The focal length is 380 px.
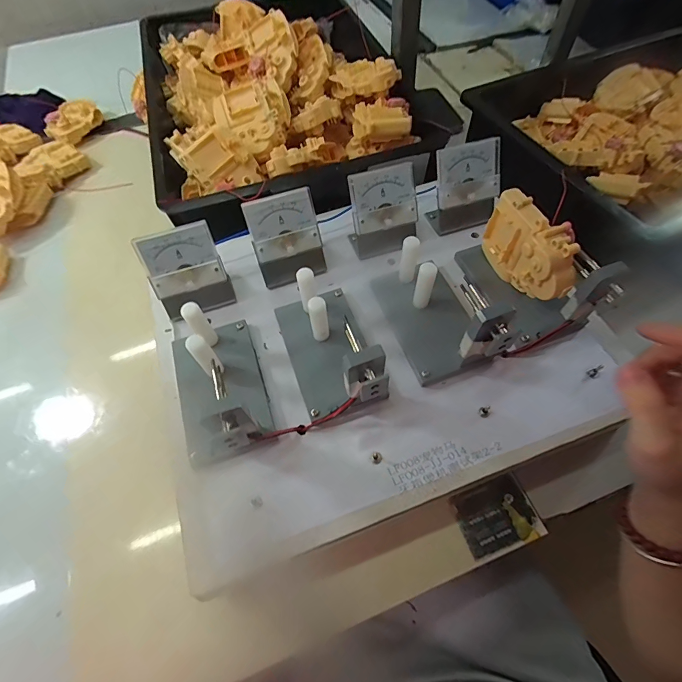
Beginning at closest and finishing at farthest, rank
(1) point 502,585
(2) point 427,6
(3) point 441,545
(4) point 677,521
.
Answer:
(4) point 677,521 < (3) point 441,545 < (1) point 502,585 < (2) point 427,6

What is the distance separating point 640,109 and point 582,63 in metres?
0.110

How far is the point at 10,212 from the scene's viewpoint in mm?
499

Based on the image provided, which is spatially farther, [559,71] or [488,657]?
[559,71]

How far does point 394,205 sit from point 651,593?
39.4 centimetres

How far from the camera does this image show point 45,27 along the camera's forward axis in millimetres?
1805

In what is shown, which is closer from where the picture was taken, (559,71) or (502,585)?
(502,585)

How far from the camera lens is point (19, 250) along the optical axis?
0.514 metres

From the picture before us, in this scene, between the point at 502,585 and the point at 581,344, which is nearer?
the point at 581,344

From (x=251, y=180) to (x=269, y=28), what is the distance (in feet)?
0.794

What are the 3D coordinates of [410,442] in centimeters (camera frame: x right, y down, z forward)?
(5.6, 8.2, 30.2)

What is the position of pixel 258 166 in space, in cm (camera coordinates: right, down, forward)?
(-10.0, -21.1, 45.3)

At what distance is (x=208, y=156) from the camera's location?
432mm

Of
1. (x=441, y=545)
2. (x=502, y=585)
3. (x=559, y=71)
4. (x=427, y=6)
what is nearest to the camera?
(x=441, y=545)

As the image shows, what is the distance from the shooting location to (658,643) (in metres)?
0.299

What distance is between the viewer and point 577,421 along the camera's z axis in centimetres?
30.5

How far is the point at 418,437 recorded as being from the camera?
304 millimetres

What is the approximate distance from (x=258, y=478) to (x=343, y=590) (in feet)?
0.381

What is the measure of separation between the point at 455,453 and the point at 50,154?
0.713m

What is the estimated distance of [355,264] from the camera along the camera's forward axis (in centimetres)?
39.5

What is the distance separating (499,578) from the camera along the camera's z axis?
43.0 cm

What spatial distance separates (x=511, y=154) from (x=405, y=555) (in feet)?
1.500

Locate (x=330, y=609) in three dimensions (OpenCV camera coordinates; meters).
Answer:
(-0.008, 0.212, 0.297)
